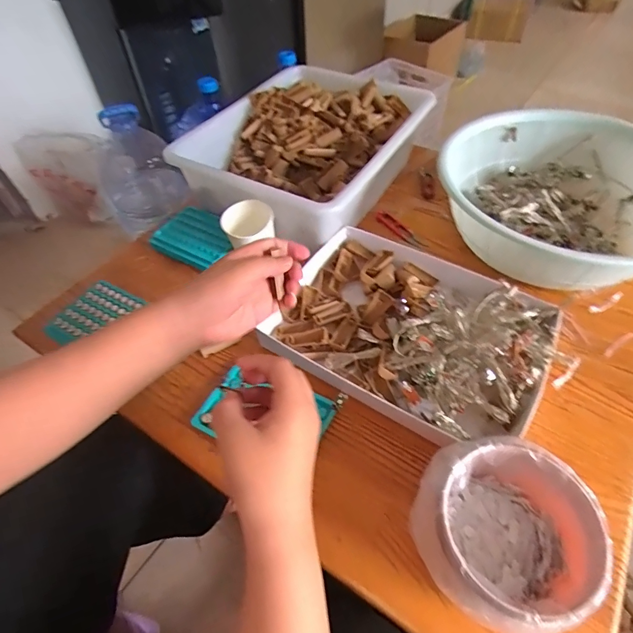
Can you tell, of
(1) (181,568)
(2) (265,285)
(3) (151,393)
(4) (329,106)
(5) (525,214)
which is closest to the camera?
(2) (265,285)

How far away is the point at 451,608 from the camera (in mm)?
324

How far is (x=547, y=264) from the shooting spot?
46.3cm

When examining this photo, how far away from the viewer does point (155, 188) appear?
129.3 centimetres

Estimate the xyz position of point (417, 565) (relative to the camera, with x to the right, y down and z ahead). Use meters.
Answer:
(0.087, 0.214, 0.343)

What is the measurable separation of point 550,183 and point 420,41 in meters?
2.229

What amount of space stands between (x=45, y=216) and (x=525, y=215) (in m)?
1.608

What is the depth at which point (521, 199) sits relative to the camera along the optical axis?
1.910ft

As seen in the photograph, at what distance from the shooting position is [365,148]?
63.3 centimetres

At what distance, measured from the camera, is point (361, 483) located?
0.389 metres

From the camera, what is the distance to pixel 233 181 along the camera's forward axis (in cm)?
52.9

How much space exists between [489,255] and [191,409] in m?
0.428

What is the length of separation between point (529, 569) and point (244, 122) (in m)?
0.699

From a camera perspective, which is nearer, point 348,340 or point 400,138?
point 348,340

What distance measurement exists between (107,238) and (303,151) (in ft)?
3.764

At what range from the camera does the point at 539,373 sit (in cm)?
41.1

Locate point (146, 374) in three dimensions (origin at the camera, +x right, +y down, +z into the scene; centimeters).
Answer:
(-14.6, 5.0, 34.3)

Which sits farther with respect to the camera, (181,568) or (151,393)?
(181,568)

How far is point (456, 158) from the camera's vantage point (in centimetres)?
60.1

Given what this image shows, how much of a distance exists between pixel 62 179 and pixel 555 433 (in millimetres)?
1636

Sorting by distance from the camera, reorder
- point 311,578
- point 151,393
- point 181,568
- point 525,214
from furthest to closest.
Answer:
point 181,568 → point 525,214 → point 151,393 → point 311,578

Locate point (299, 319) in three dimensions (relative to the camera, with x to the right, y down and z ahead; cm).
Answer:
(-2.1, 0.4, 50.3)

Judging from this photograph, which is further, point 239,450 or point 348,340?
point 348,340
